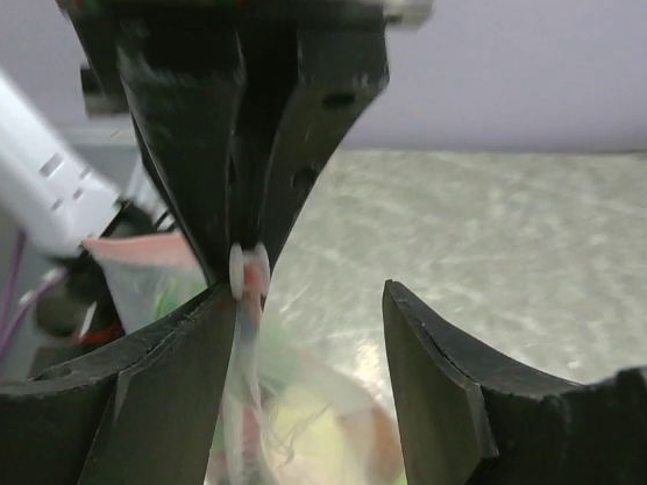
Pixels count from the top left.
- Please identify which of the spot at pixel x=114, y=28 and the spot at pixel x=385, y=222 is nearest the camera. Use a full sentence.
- Measured from the camera, the closer of the spot at pixel x=114, y=28 and the spot at pixel x=385, y=222 is the spot at pixel x=114, y=28.
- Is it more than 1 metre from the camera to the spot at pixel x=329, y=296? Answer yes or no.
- no
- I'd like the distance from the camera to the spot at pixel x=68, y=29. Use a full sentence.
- The estimated depth of the spot at pixel x=68, y=29 from the camera is 0.553 metres.
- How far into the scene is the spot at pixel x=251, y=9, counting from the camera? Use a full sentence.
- The camera is separated from the spot at pixel x=251, y=9 by 0.086 metres.
